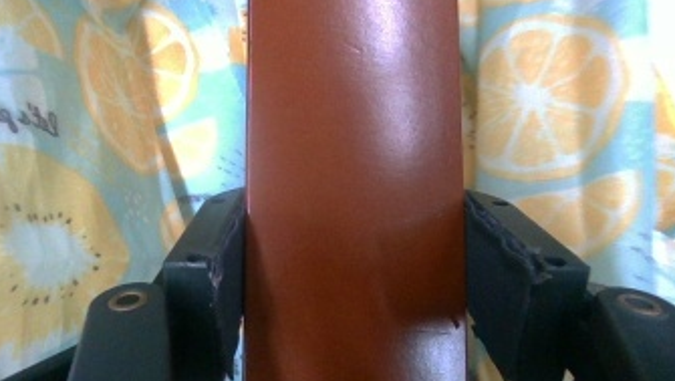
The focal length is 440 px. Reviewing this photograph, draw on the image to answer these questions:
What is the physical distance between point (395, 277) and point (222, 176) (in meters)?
0.099

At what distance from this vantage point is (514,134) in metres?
0.134

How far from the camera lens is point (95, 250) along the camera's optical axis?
0.105 m

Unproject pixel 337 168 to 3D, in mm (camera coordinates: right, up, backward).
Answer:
(0, 4, -87)

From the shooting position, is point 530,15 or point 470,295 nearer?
point 470,295

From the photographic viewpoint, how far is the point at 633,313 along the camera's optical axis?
2.51 inches

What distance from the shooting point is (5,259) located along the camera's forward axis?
0.083 meters

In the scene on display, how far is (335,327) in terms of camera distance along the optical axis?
3.18 inches

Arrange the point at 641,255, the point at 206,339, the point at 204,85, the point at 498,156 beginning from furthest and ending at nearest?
the point at 204,85
the point at 498,156
the point at 641,255
the point at 206,339

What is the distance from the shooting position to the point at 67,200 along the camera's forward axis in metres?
0.101

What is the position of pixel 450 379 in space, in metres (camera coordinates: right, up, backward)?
(0.021, -0.035, -0.081)

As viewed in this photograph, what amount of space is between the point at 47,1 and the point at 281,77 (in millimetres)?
72

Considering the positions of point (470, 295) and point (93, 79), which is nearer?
point (470, 295)

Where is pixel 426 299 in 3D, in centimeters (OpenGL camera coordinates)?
(1.6, -2.0, -8.3)

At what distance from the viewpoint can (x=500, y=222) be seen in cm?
7.8

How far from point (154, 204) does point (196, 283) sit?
8.3 cm

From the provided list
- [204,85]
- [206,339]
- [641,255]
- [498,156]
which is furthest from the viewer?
[204,85]

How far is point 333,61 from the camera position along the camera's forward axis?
0.297ft

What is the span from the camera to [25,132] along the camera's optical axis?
9.5 cm

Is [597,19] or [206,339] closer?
[206,339]

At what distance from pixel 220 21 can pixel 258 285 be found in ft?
0.407

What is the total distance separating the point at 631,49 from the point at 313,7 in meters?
0.085

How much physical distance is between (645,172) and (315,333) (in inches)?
3.64
